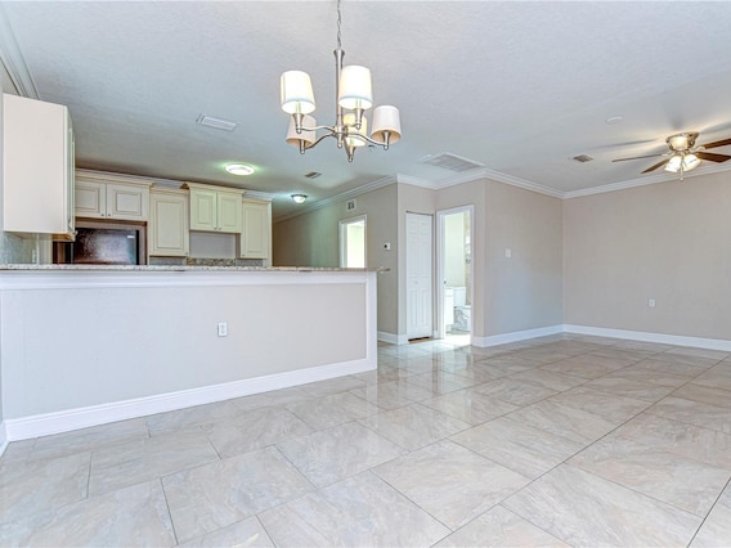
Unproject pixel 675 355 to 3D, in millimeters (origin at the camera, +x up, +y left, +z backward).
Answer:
(-1054, -4000, -4673)

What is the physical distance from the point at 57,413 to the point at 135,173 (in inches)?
153

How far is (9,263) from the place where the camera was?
270cm

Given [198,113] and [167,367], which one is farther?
[198,113]

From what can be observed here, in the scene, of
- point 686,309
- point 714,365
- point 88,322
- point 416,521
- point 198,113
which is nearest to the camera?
point 416,521

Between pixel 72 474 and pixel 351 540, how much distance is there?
5.22 feet

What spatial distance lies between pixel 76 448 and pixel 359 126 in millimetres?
2591

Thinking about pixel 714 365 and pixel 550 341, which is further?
pixel 550 341

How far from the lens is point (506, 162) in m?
4.91

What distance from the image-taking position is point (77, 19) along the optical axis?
2263 mm

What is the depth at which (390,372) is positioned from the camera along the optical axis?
404 centimetres

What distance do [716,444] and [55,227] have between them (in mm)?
4492

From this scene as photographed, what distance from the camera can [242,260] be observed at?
645cm

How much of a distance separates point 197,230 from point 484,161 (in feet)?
14.3

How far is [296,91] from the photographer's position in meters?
2.02

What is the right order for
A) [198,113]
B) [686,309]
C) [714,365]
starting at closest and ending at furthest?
[198,113]
[714,365]
[686,309]

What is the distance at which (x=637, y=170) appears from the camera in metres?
5.17

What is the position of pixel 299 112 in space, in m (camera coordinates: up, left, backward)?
(0.93, 0.38, -2.17)

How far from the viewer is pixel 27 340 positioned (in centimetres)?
251

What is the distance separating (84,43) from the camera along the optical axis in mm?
2472

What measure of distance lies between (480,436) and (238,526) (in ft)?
4.99

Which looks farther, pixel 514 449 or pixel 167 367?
pixel 167 367

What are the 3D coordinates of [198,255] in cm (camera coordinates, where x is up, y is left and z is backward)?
(31, 272, -620)
